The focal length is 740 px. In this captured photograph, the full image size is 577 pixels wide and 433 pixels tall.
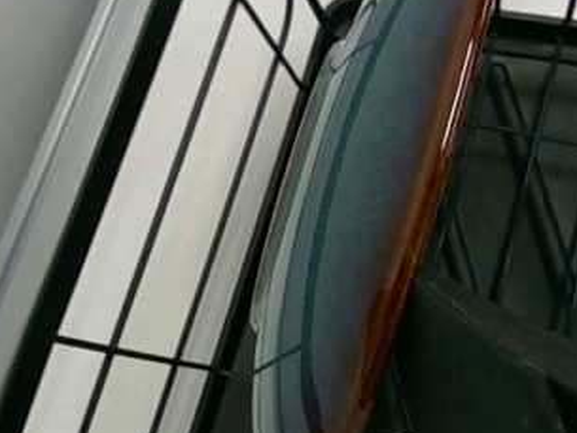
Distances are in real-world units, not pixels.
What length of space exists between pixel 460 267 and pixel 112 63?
0.837ft

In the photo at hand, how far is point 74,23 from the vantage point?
480mm

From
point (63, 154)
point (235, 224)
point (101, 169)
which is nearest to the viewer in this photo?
point (101, 169)

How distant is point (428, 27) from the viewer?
109 millimetres

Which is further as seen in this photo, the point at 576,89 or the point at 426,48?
the point at 576,89

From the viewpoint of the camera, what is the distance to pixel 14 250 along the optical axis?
447mm

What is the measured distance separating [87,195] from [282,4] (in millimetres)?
244

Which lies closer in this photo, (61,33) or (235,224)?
(235,224)

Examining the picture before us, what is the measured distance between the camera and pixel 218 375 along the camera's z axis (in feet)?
1.165

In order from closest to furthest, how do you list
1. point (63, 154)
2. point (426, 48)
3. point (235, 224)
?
1. point (426, 48)
2. point (235, 224)
3. point (63, 154)

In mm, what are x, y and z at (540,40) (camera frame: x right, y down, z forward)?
(112, -79, 344)

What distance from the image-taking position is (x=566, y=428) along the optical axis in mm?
83

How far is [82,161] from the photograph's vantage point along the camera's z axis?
1.472 ft

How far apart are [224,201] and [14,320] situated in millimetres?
151

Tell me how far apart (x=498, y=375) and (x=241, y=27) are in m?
0.353

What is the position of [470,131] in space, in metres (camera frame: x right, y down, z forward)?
(0.081, -0.039, 0.345)

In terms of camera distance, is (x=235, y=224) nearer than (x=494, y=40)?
No

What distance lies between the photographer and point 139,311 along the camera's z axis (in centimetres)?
39.5

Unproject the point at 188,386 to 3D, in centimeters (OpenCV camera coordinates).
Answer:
(-5.0, 8.4, 36.7)

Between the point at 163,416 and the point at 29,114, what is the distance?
0.217 metres

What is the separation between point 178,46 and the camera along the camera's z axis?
1.420ft

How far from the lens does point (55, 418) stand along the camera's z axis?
15.45 inches

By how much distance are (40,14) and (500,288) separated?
12.41 inches
